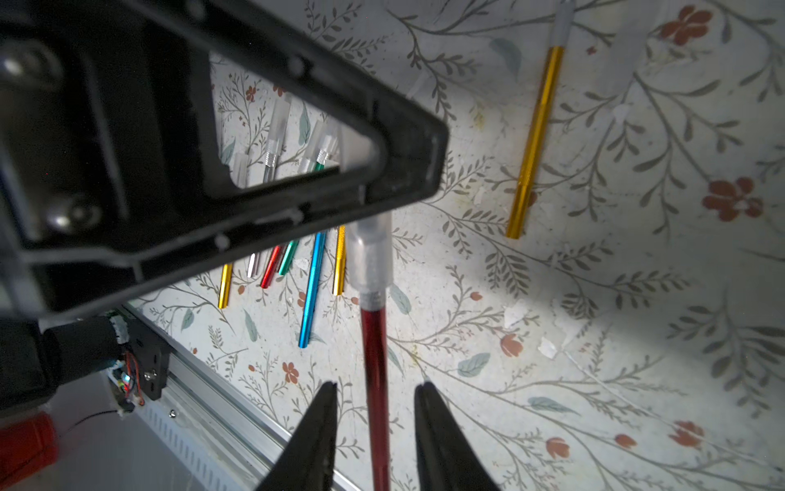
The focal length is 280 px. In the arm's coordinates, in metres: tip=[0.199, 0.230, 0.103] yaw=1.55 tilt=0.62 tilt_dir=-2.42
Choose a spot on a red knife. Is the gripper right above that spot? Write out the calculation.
Red knife: pixel (376, 361)
Where the gripper would land: (382, 398)
Offset right in the picture ≈ 0.004 m
Offset up in the picture ≈ 0.017 m
Picture right, in the arm's axes = (cos(yaw), sin(yaw)) = (cos(1.55), sin(1.55)) = (0.021, 1.000)
Picture up, in the arm's axes = (-sin(yaw), cos(yaw)) = (-1.000, 0.021)
Move = offset right × picture right + offset up × picture up = 0.004 × (0.021, 1.000) + 0.017 × (-1.000, 0.021) = (-0.017, 0.004) m
New position = tip + move = (0.199, 0.230) + (-0.017, 0.004) = (0.182, 0.234) m
Length of the move = √((-0.017)² + 0.004²) = 0.017 m
Lined up (within 0.02 m)? 0.017 < 0.02, so yes
